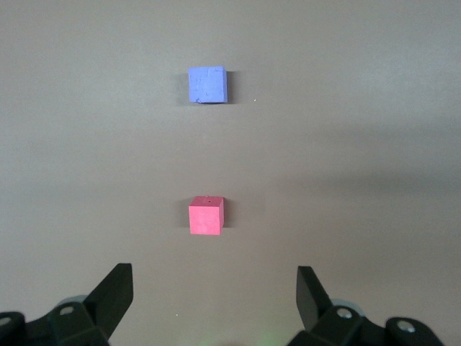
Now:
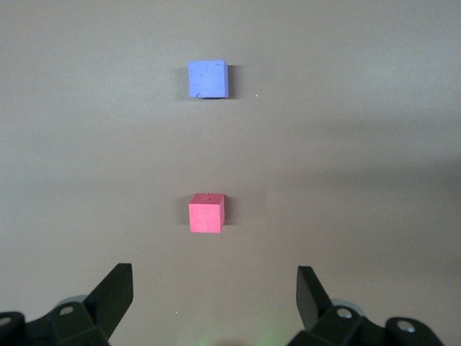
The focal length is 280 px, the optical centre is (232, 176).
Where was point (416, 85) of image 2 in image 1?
[410, 90]
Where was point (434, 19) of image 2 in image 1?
[426, 27]
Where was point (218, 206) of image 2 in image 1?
[218, 209]
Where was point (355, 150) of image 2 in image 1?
[351, 153]
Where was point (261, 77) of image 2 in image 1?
[259, 83]
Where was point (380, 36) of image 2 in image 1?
[374, 43]
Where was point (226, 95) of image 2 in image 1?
[225, 100]
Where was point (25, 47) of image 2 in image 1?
[30, 54]
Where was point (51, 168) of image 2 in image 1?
[54, 172]
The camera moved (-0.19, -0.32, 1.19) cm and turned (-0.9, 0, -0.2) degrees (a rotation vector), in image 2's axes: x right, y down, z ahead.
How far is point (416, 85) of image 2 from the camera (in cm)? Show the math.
Same point in image 1: (410, 90)
Lens distortion: small
With the camera's turn undone = (410, 90) rotated by (0.9, 0, 0.2) degrees = (411, 86)
Parallax in x = 411 − 416 = -5 px, too small to triangulate
Depth ≈ 49.1 cm
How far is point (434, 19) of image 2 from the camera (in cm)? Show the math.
Same point in image 1: (426, 27)
Lens distortion: small
With the camera's turn undone = (426, 27) rotated by (0.9, 0, 0.2) degrees = (428, 22)
Parallax in x = 428 − 434 = -6 px, too small to triangulate
Depth ≈ 46.3 cm
